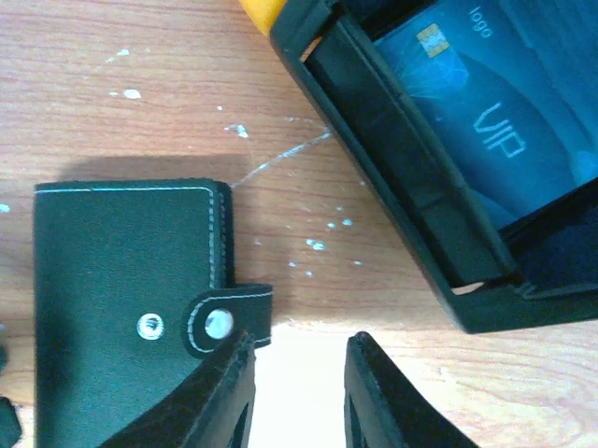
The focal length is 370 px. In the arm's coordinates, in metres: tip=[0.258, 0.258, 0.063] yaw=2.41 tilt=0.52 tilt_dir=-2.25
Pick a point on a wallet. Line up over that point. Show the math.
Wallet: pixel (134, 256)
Spot straight below the gripper: (308, 306)
Offset right in the picture ≈ -0.062 m
Offset up in the picture ≈ 0.022 m
Picture right, in the arm's axes = (cos(yaw), sin(yaw)) = (cos(2.41), sin(2.41)) = (-0.744, 0.668)
Picture up, in the arm's axes = (-sin(yaw), cos(yaw)) = (-0.668, -0.744)
Move = offset right × picture right + offset up × picture up = -0.062 × (-0.744, 0.668) + 0.022 × (-0.668, -0.744) = (0.031, -0.058) m
New position = tip + move = (0.258, 0.258) + (0.031, -0.058) = (0.289, 0.200) m
Distance to move = √(0.031² + (-0.058)²) = 0.066 m
Lined up already (within 0.02 m)? 0.066 ≥ 0.02, so no
